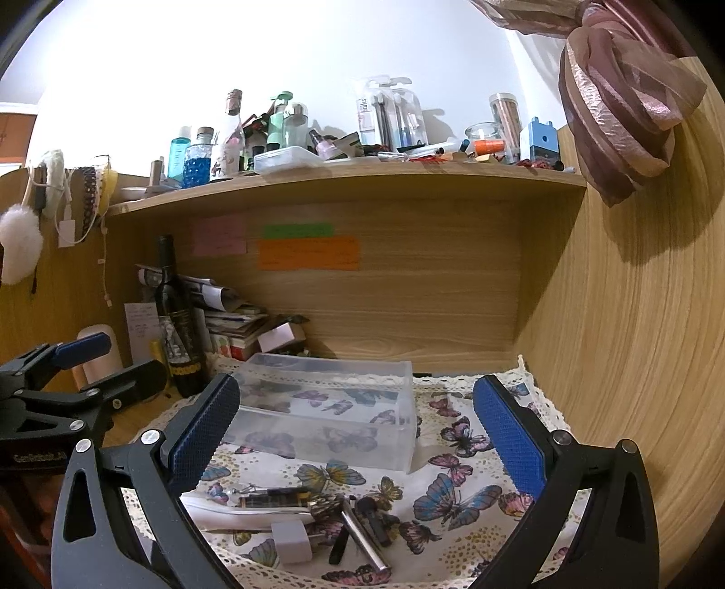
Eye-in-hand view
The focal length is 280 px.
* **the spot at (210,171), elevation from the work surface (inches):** 14.5
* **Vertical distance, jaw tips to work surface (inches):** 7.7
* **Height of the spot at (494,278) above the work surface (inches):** 7.2
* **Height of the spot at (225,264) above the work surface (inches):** 8.3
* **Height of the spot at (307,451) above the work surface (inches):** 0.7
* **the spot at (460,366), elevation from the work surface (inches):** 0.0
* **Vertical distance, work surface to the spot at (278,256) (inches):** 8.8
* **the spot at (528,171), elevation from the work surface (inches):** 13.5
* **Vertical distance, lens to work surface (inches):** 10.4
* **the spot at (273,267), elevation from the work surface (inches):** 7.9
